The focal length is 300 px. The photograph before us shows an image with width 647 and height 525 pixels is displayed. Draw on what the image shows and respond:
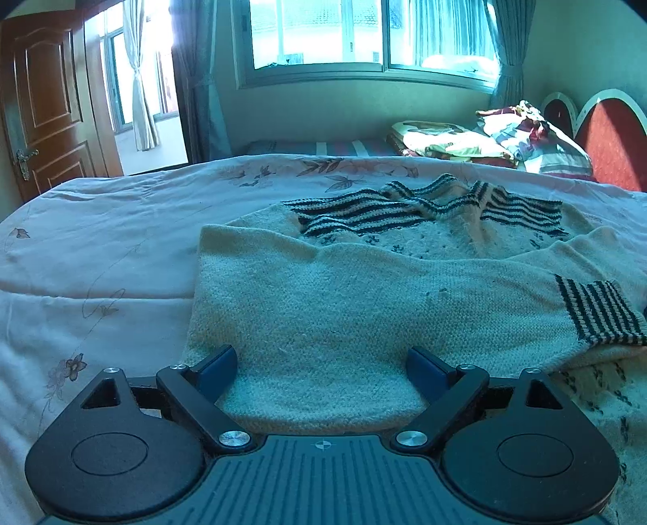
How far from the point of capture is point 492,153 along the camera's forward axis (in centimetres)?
111.0

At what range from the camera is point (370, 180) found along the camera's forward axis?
350mm

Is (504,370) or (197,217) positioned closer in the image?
(504,370)

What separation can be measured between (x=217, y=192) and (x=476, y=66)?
85.41 inches

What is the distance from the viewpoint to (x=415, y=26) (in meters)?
1.340

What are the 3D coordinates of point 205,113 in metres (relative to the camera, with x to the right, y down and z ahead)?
(-0.666, -0.924, 1.416)

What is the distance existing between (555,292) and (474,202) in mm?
121

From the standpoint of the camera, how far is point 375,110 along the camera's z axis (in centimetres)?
155.6

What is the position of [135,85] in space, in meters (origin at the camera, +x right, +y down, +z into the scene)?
(-2.155, -2.214, 2.416)

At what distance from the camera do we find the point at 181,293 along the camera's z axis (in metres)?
0.202

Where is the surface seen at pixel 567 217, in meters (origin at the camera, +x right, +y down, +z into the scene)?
(0.284, -0.072, 0.264)

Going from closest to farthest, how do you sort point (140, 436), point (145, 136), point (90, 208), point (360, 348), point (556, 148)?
point (140, 436)
point (360, 348)
point (90, 208)
point (556, 148)
point (145, 136)

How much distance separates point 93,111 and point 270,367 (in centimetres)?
239.9

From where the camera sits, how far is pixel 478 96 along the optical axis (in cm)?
147.9

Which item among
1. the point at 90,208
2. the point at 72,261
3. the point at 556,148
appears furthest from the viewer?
the point at 556,148

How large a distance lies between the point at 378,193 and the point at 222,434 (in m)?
0.279

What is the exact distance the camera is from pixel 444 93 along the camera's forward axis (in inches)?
58.48

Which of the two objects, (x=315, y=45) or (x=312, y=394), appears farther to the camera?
(x=315, y=45)

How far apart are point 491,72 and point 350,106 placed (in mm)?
1067

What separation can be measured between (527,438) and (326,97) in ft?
5.956

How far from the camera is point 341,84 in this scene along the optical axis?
146.9 cm

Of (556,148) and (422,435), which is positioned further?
(556,148)

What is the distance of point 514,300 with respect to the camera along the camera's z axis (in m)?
0.168
